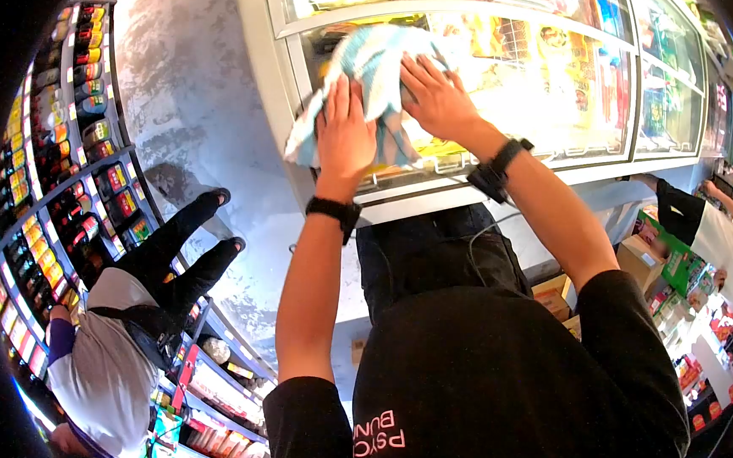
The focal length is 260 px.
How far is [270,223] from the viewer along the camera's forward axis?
1.45 metres

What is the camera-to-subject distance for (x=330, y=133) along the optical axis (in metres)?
0.37

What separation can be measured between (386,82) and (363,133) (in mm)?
86

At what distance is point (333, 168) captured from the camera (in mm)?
346

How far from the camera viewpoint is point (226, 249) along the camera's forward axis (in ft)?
4.19

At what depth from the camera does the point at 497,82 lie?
22.97 inches

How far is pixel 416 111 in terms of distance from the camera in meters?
0.36

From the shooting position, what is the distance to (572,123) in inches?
20.88

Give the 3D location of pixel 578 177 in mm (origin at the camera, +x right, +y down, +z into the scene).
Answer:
(687, -180, 632)

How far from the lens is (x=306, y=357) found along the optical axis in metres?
0.26

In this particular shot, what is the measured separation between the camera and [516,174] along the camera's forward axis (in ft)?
0.91

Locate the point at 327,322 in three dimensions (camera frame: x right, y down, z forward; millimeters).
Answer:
(-47, 110, 290)

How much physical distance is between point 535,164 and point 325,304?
0.996ft

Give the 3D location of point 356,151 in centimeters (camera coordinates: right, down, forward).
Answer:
(-1.5, -10.8, 35.2)

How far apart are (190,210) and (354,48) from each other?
3.317 feet

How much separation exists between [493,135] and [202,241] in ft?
5.41
